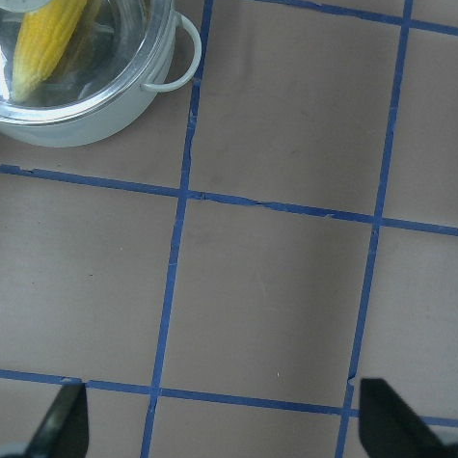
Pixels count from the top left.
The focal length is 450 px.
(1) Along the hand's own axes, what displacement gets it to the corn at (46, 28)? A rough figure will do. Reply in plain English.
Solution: To get to the corn at (46, 28): 14 cm to the left, 21 cm up and 28 cm forward.
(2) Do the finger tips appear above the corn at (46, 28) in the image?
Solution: No.
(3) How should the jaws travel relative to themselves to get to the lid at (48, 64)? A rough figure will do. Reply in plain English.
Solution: Approximately 15 cm to the left, 19 cm up and 29 cm forward.
